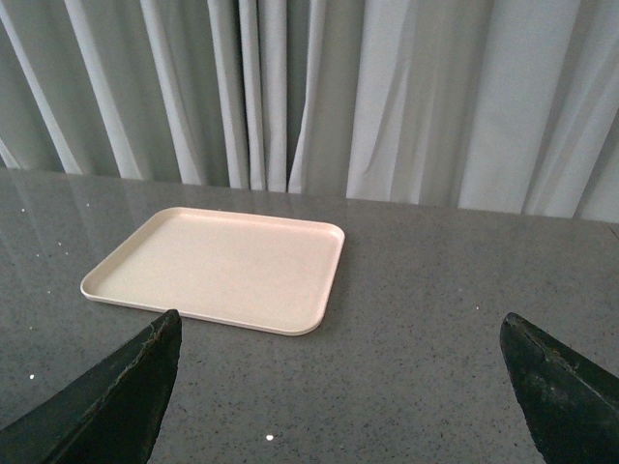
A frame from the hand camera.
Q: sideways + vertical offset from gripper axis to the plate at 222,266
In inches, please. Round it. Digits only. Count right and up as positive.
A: -5, -9
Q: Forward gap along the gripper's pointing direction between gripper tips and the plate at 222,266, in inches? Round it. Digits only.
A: 14
